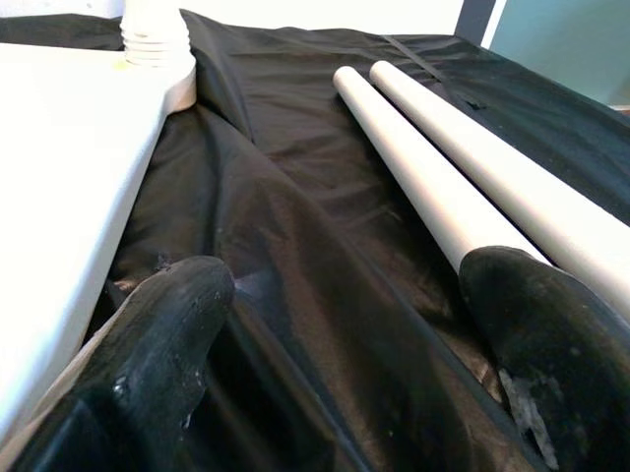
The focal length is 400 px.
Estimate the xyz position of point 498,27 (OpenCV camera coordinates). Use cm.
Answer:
(31.1, -34.0, 66.5)

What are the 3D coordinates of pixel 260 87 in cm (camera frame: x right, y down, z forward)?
(-5.3, -14.0, 39.1)

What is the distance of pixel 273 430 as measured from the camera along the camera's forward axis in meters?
0.11

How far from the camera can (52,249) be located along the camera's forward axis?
0.423ft

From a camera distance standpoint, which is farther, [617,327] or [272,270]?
[272,270]

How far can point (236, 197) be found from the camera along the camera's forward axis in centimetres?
19.8

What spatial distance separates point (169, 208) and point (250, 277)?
7.2cm

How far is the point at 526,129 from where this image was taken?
385 mm

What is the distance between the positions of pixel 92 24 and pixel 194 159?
1.127 ft

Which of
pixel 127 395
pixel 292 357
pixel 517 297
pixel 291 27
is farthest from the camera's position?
pixel 291 27

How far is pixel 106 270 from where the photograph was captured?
145 mm

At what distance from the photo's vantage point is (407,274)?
0.578 ft

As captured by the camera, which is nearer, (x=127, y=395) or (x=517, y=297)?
(x=127, y=395)

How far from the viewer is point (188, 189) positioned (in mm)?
216

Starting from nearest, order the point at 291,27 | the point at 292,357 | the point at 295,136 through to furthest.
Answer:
the point at 292,357
the point at 295,136
the point at 291,27

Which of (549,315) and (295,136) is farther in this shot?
(295,136)

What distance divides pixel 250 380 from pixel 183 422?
0.04m

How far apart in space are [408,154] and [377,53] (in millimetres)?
401

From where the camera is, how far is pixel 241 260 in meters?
0.16

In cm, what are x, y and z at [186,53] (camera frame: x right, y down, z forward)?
(-10.1, -13.9, 31.3)

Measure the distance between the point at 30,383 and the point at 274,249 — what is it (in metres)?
0.10

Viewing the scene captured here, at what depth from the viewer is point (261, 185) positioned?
0.21m

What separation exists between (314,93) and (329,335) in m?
0.32
